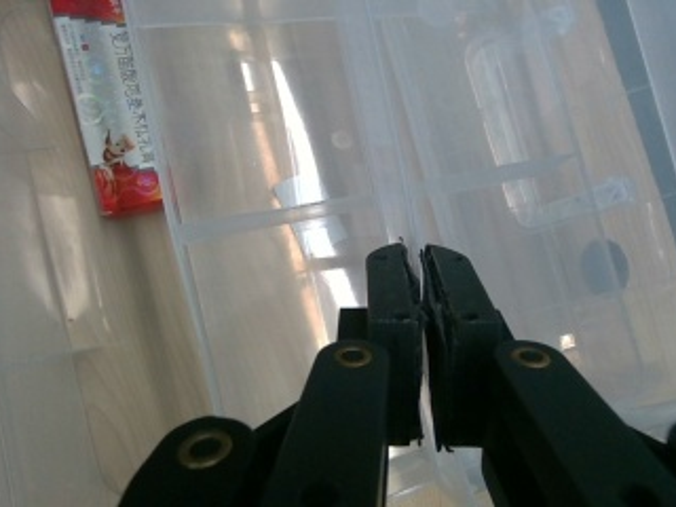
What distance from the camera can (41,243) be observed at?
265mm

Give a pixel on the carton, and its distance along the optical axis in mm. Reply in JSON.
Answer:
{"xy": [110, 117], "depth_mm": 261}

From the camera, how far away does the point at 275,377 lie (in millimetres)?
272

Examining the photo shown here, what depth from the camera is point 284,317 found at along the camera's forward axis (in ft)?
0.91

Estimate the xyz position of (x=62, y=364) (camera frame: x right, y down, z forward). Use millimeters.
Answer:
(-147, 60, 257)

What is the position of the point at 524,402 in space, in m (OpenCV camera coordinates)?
(0.026, 0.021, 0.061)

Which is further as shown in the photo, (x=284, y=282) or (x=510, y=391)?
(x=284, y=282)

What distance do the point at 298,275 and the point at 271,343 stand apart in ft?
0.14

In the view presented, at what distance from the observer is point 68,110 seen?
27.9 centimetres

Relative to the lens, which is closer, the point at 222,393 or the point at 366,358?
the point at 366,358

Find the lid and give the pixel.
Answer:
(516, 159)

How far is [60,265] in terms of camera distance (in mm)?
270

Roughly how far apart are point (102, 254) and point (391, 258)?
0.723ft

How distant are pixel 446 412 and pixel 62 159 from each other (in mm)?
277

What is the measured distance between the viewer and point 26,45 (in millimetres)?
278

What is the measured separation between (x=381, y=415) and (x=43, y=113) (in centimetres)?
29.6

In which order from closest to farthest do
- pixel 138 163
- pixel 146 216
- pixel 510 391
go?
pixel 510 391 → pixel 138 163 → pixel 146 216

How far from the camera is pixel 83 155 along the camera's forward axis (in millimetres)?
279

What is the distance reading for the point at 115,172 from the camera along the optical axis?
258mm
